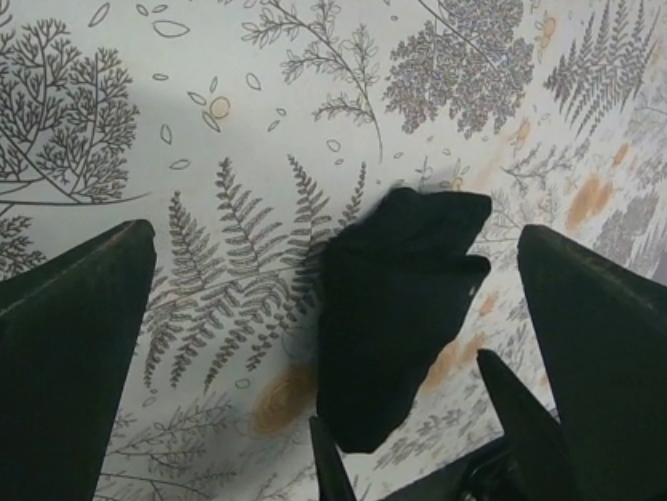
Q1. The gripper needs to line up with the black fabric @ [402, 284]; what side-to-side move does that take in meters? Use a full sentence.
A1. I need to move sideways to line up with the black fabric @ [402, 284], and the move is 0.027 meters right.

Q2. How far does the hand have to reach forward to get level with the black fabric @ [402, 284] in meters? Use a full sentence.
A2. The black fabric @ [402, 284] lies ahead of the gripper tips, along the gripper axis, by 0.047 meters.

